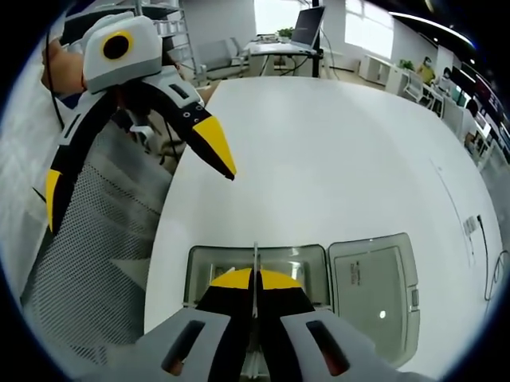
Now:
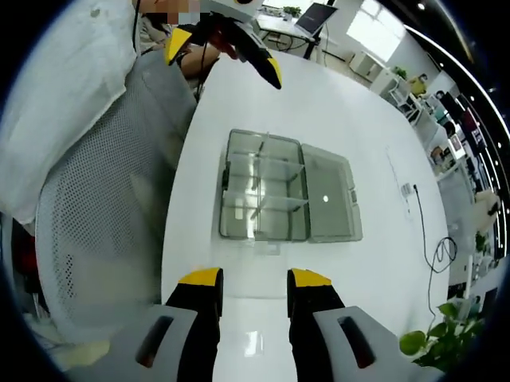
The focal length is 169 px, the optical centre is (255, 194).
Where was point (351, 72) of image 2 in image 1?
[364, 81]
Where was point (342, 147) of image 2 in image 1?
[392, 201]
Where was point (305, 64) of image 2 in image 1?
[314, 83]
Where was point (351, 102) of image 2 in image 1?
[382, 118]
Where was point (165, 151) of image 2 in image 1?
[135, 262]
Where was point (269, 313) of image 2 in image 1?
out of view
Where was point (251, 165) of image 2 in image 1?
hidden
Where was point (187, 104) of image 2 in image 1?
[157, 187]
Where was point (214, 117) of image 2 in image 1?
[191, 202]
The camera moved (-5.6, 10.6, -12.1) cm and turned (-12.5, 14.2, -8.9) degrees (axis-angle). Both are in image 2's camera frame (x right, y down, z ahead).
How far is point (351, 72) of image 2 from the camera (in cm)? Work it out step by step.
Match in image 1: (364, 81)
Lens distortion: too large to triangulate
Depth ≈ 290.3 cm
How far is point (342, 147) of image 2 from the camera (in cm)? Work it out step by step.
Match in image 1: (392, 201)
Lens distortion: too large to triangulate
Depth ≈ 36.4 cm
